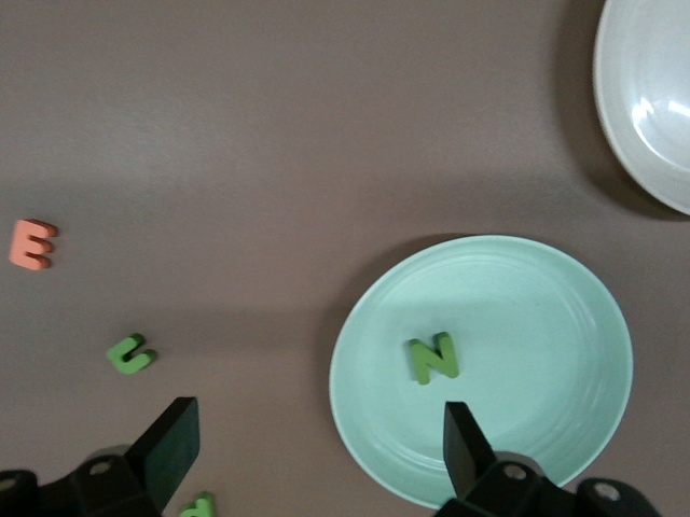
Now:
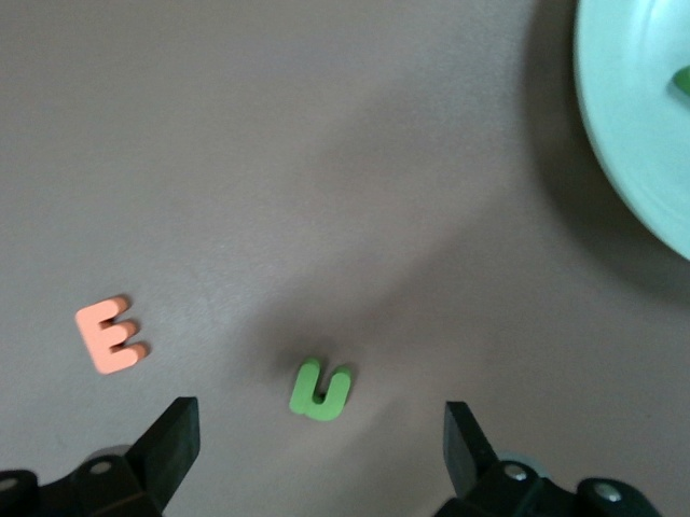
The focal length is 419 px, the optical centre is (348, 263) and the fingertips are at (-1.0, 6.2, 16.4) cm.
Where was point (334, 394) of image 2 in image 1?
[136, 362]
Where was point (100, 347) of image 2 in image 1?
[20, 248]
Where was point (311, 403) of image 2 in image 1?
[119, 359]
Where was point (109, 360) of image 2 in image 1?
[20, 257]
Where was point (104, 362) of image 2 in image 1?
[16, 257]
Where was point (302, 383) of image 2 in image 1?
[121, 346]
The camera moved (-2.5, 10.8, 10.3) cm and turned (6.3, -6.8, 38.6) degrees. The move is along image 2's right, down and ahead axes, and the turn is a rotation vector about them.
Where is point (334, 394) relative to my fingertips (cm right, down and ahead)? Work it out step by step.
Same point in image 1: (136, 362)
Lens distortion: small
With the camera's turn undone = (136, 362) rotated by (-6.3, 6.8, -38.6) degrees = (305, 501)
Disparity in y = 501 - 394 = 107 px
Pixels from centre = 501 - 263 = 238 px
Depth = (focal length * move down - pixels from centre * move ahead) / disparity = (419 * 10.8 - 238 * 10.3) / 107 = (4525.2 - 2451.4) / 107 = 2073.8 / 107 = 19.4 cm
Right of the camera = (x - centre x) * depth / focal length = (334 - 348) * 19.4 / 419 = -0.6 cm
Down from the camera = (y - centre y) * depth / focal length = (394 - 263) * 19.4 / 419 = 6.1 cm
From the fingertips = (right, down, depth) - fingertips = (-0.6, 6.1, 19.4) - (-1.0, 6.2, 16.4) = (0.4, -0.1, 3.0) cm
If I closed now, would that point be between the fingertips? no
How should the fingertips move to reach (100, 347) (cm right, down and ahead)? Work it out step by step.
Same point in image 1: (20, 248)
Lens distortion: small
With the camera's turn undone = (20, 248) rotated by (-6.3, 6.8, -38.6) degrees = (155, 473)
Disparity in y = 473 - 347 = 126 px
Pixels from centre = 473 - 263 = 210 px
Depth = (focal length * move down - pixels from centre * move ahead) / disparity = (419 * 10.8 - 210 * 10.3) / 126 = (4525.2 - 2163) / 126 = 2362.2 / 126 = 18.7 cm
Right of the camera = (x - centre x) * depth / focal length = (100 - 348) * 18.7 / 419 = -11.1 cm
Down from the camera = (y - centre y) * depth / focal length = (347 - 263) * 18.7 / 419 = 3.7 cm
From the fingertips = (right, down, depth) - fingertips = (-11.1, 3.7, 18.7) - (-1.0, 6.2, 16.4) = (-10.1, -2.5, 2.3) cm
If I closed now, would that point be between the fingertips? no
